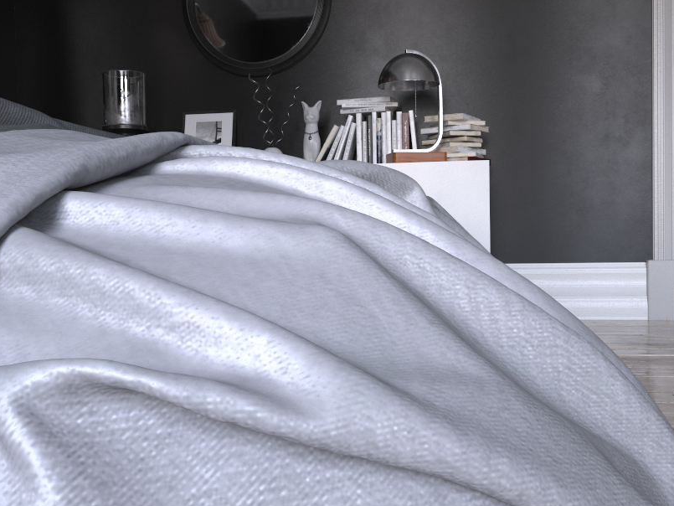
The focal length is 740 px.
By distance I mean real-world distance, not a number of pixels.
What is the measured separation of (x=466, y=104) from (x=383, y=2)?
0.78m

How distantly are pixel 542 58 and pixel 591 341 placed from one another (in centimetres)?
380

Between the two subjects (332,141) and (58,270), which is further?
(332,141)

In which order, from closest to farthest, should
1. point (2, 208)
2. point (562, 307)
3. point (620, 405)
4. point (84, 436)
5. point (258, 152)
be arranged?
point (84, 436) → point (2, 208) → point (620, 405) → point (562, 307) → point (258, 152)

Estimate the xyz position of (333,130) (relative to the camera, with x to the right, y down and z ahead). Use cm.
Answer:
(-2, -68, 410)

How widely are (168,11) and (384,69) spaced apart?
1.61 m

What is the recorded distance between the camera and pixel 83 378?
45cm

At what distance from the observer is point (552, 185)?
14.1 feet

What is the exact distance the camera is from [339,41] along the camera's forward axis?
4432mm

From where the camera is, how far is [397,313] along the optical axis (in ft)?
1.98

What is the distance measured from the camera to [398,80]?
3700 millimetres

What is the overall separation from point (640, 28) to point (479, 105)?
38.4 inches

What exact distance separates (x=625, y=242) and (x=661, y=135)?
2.06ft

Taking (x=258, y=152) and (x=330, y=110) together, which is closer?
(x=258, y=152)

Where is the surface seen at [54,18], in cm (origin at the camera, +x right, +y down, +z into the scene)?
(-179, -149, 469)

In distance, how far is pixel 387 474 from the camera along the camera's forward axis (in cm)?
50

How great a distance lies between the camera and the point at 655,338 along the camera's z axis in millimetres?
3586

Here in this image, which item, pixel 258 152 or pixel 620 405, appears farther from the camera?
pixel 258 152

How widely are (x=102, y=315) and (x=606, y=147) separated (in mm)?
4128

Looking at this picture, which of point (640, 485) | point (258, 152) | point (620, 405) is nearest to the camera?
point (640, 485)

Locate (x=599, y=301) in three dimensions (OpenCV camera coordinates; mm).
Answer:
(1496, 275, 4256)

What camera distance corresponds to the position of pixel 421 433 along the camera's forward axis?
480 millimetres

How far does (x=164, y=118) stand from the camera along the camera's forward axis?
15.1ft
